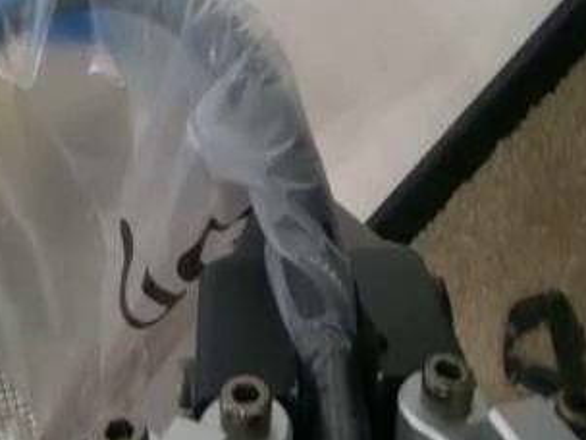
Does pixel <346, 120> appear closer to the camera than pixel <299, 2> in this picture?
[A] No
[B] Yes
=> [A]
Does pixel <288, 350> appear closer to the camera than pixel <469, 240> in this picture?
[A] Yes
[B] No
=> [A]
Does pixel <203, 31> appear closer to the camera than pixel <467, 303> in this picture?
[A] No
[B] Yes
=> [B]
please estimate depth for pixel <532, 126>
[A] 217 millimetres
[B] 560 millimetres
[C] 349 millimetres
[D] 900 millimetres
=> [B]
Roughly how far is pixel <469, 240> from pixel <467, 303> in the actual scene?
[A] 20 millimetres
[B] 44 millimetres
=> [B]
